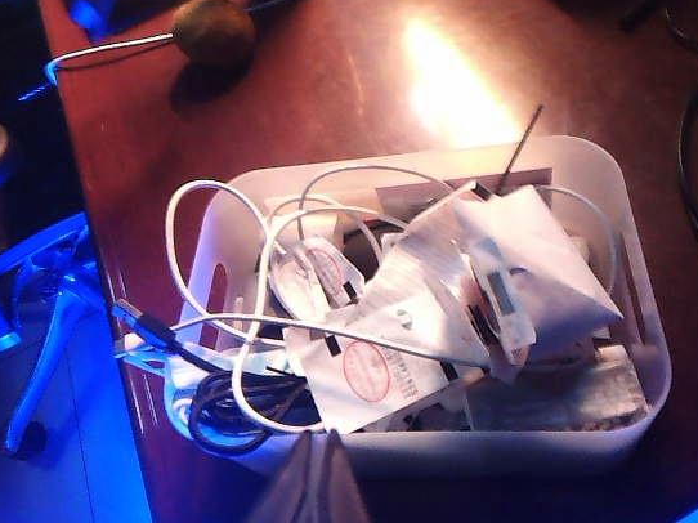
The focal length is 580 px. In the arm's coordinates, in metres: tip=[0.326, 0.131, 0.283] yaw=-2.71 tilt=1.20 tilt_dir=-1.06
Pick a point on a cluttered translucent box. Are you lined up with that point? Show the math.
Cluttered translucent box: pixel (599, 174)
Going straight down, the gripper lands: below the image
Offset right in the image ≈ 0.092 m
Offset up in the image ≈ 0.171 m
Image right, in the arm's axes = (cos(yaw), sin(yaw)) = (cos(-2.71), sin(-2.71)) = (-0.908, -0.418)
Image up, in the arm's axes = (-sin(yaw), cos(yaw)) = (0.418, -0.908)
Move = offset right × image right + offset up × image up = 0.092 × (-0.908, -0.418) + 0.171 × (0.418, -0.908) = (-0.012, -0.194) m
Goal = tip + move = (0.326, 0.131) + (-0.012, -0.194) = (0.314, -0.063) m
Distance to move = √((-0.012)² + (-0.194)²) = 0.194 m
Lined up (within 0.02 m)? 0.194 ≥ 0.02, so no
